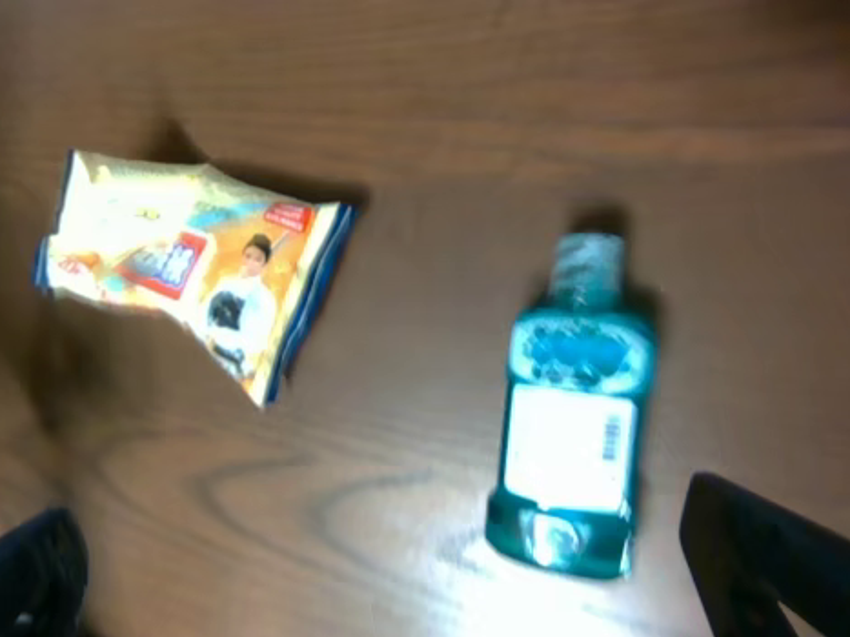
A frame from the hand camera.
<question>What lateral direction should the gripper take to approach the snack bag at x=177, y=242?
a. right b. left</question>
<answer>b.</answer>
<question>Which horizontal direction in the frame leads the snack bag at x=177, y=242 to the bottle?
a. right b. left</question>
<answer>a.</answer>
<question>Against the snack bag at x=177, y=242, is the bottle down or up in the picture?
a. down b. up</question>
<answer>a.</answer>
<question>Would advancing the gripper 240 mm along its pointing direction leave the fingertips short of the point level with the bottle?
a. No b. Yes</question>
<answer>a.</answer>
